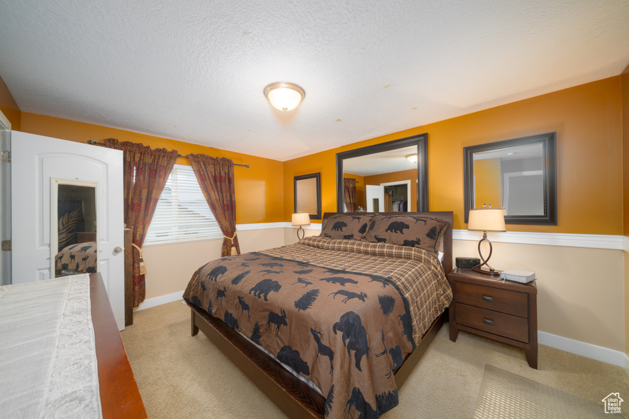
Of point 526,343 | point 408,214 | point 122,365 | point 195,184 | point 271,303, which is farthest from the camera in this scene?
point 195,184

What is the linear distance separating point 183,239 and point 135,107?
1973mm

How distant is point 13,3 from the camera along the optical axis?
128cm

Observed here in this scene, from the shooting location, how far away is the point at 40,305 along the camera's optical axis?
1045 mm

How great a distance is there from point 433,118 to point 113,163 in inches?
150

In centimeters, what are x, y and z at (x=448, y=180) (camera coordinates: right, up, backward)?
(168, 37, -289)

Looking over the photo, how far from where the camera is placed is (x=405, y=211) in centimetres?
323

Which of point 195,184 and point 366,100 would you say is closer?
point 366,100

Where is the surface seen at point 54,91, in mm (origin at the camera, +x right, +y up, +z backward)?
(-2415, 1103, -2150)

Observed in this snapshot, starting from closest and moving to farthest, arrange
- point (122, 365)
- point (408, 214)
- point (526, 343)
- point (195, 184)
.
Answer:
point (122, 365)
point (526, 343)
point (408, 214)
point (195, 184)

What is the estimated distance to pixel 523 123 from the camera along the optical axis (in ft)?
7.88

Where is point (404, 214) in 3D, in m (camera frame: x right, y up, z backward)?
(1.24, -0.07, -3.19)

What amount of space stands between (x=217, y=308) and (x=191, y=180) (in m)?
2.48

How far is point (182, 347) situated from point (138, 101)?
8.32ft

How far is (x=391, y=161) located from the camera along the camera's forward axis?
341 cm

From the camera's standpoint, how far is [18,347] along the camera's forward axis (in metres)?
0.70

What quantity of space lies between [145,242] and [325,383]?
3268 mm

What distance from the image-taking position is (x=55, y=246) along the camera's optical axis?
2205 mm

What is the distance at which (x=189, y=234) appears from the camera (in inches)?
148

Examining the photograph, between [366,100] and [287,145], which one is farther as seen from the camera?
[287,145]

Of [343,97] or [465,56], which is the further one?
[343,97]

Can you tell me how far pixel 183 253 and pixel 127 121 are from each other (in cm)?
198

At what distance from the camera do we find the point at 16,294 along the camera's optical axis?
1199mm
